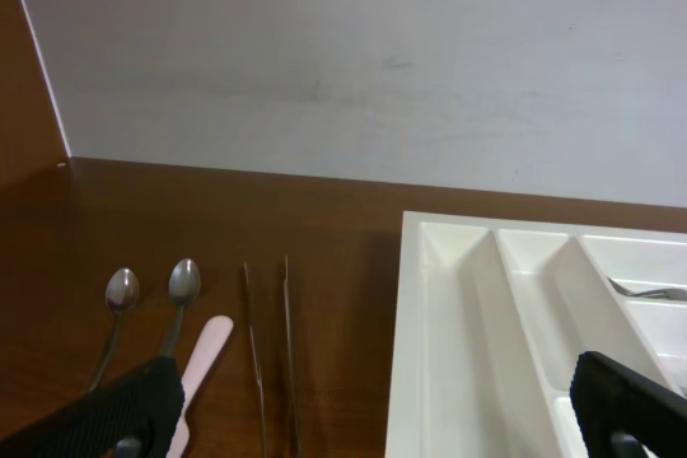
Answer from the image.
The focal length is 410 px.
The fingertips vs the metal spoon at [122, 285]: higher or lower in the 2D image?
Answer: lower
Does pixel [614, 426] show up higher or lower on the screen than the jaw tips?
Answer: lower
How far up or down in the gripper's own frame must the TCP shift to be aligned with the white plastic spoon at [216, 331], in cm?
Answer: down: 14.8
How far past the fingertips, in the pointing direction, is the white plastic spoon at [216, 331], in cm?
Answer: 19.2
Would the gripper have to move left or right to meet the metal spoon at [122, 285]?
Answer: left
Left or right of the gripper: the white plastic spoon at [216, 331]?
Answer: left
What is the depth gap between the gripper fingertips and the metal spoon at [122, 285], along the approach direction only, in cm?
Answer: 23.2
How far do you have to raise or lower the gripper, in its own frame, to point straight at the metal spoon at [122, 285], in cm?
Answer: down: 13.1
